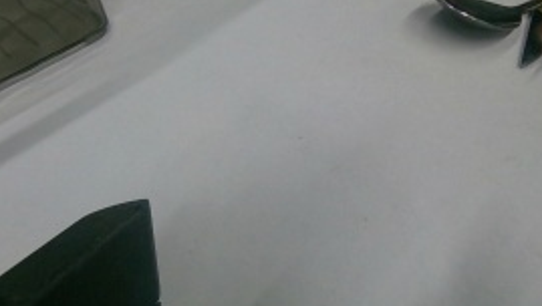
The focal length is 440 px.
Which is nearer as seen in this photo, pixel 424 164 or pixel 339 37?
pixel 424 164

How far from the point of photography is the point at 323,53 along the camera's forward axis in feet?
0.625

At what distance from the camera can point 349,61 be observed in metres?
0.187

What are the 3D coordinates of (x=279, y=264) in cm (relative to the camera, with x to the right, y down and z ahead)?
(0.3, 3.4, 13.2)

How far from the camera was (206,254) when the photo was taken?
135mm

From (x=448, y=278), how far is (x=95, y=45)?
0.165 m

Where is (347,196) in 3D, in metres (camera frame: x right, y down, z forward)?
(0.026, 0.015, 0.146)

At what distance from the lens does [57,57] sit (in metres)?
0.188

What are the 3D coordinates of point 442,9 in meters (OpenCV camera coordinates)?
(0.084, -0.070, 0.209)

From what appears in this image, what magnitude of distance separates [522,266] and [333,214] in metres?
0.063

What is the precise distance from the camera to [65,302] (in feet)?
0.205

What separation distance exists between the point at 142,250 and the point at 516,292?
0.109 m

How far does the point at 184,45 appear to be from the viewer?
0.637ft

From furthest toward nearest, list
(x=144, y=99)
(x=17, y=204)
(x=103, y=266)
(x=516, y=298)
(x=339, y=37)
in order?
1. (x=339, y=37)
2. (x=144, y=99)
3. (x=17, y=204)
4. (x=516, y=298)
5. (x=103, y=266)

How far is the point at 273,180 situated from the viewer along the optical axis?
151 mm

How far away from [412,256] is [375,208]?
20 millimetres

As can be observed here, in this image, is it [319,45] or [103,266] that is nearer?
[103,266]

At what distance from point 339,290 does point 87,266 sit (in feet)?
0.258

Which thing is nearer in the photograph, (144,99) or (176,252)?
(176,252)

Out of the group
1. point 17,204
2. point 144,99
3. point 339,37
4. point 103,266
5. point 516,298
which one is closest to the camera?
point 103,266

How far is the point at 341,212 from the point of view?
0.142 metres

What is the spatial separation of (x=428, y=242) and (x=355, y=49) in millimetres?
95

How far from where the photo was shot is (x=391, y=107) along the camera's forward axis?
0.170 meters
